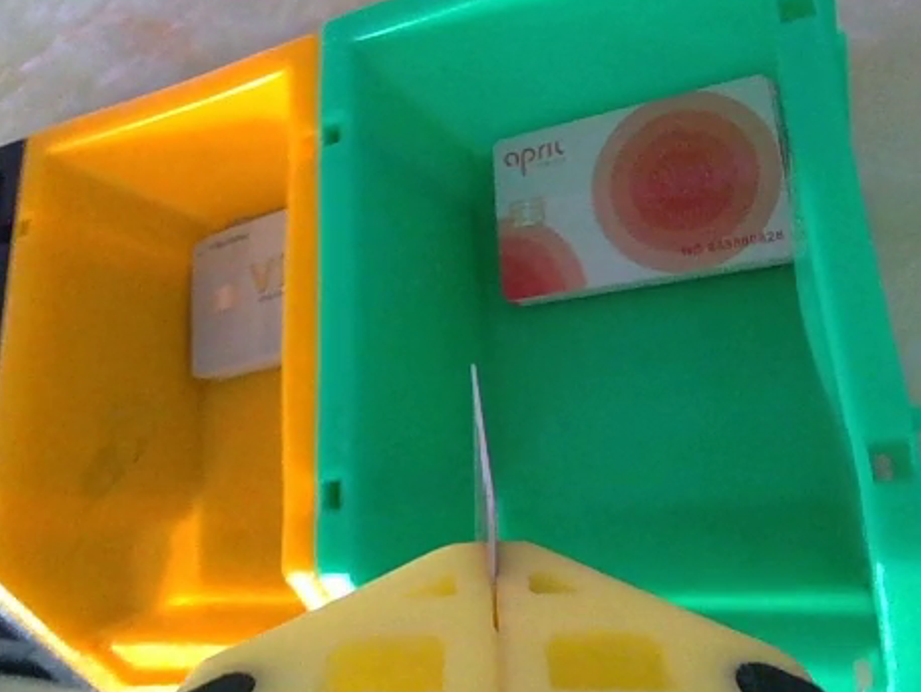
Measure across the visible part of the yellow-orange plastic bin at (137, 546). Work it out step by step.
Actual size ~ 18.3 cm
Edges: (142, 98), (146, 690)
Apparent size = sqrt((146 - 142)**2 + (690 - 98)**2) = 592 px
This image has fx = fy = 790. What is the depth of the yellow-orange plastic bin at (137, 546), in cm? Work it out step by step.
Depth = focal length * actual size / apparent size = 790 * 18.3 / 592 = 24.4 cm
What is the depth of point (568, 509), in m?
0.225
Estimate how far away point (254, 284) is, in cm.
28.5
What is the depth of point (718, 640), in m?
0.067
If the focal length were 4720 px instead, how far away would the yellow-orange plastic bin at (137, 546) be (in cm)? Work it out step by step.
Depth = focal length * actual size / apparent size = 4720 * 18.3 / 592 = 145.9 cm
